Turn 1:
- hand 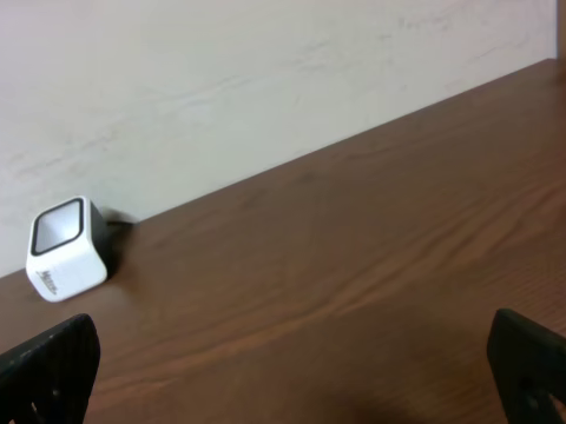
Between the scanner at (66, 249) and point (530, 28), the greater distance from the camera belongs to point (530, 28).
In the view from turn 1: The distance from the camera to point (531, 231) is 314 mm.
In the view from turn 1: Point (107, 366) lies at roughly 359 mm from the camera.
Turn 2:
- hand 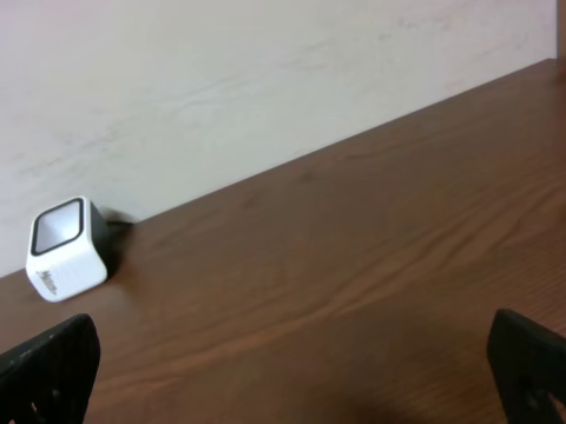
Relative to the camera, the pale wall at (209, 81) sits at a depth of 536 mm.
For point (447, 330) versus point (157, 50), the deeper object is point (157, 50).
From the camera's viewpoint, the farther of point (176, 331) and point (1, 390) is point (176, 331).
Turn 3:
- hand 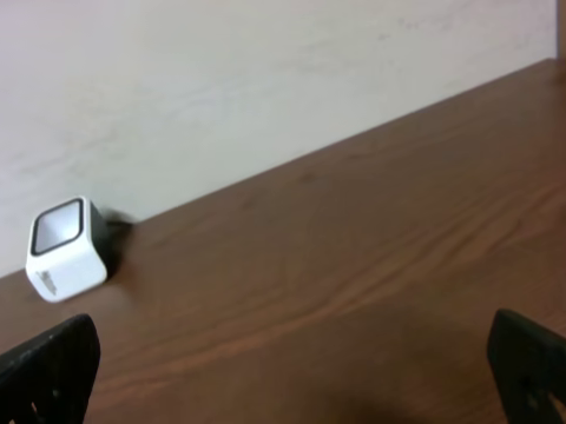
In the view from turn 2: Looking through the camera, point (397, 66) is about 567 mm away.
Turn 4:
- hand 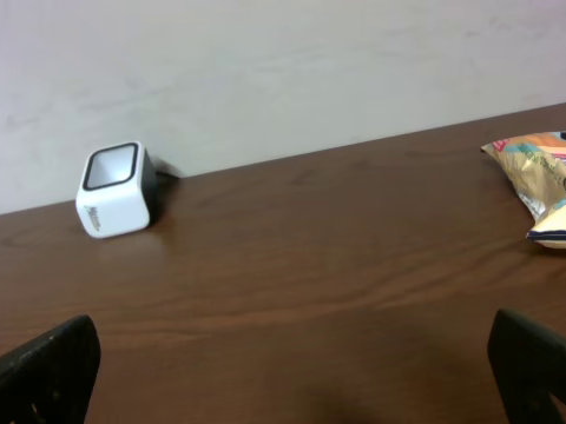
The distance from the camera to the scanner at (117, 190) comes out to 475 mm.
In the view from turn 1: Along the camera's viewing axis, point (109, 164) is 568 mm out.
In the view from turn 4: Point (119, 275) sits 431 mm from the camera.
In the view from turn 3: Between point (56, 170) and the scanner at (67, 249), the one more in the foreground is the scanner at (67, 249).
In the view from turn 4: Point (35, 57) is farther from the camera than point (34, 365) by 449 mm.
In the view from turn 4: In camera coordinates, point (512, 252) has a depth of 335 mm.
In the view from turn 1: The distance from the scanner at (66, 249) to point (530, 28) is 726 mm.
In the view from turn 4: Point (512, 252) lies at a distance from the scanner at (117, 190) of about 437 mm.
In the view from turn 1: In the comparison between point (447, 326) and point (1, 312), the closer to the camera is point (447, 326).
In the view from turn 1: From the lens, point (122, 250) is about 549 mm away.
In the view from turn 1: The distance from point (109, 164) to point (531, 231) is 536 mm.
